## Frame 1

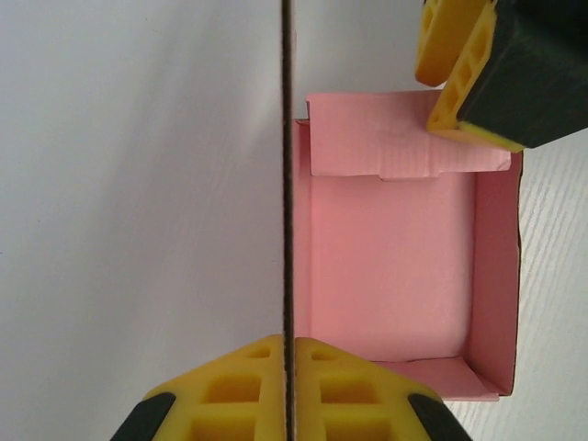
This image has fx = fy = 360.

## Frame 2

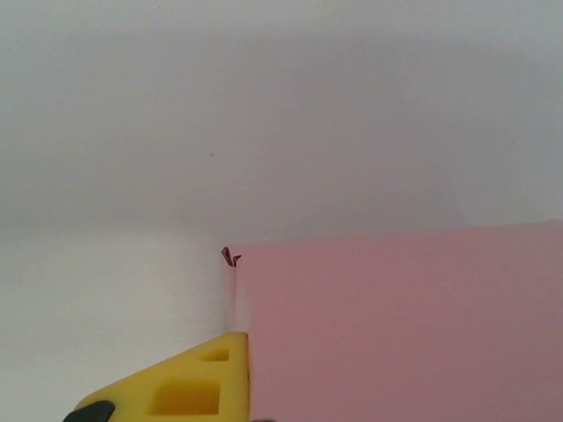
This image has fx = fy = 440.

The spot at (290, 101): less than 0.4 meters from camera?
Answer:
Yes.
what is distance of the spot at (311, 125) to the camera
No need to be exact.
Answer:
0.25 meters.
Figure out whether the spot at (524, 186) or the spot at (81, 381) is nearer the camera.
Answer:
The spot at (81, 381).
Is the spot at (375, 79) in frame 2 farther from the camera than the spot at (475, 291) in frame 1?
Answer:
Yes.
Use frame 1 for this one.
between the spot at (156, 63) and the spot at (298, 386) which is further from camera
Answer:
The spot at (156, 63).
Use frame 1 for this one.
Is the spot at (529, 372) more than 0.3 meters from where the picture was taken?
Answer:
No.
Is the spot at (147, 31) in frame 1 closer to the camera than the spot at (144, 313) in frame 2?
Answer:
No.
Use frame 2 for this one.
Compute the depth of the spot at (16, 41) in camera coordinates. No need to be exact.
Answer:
0.23 meters.
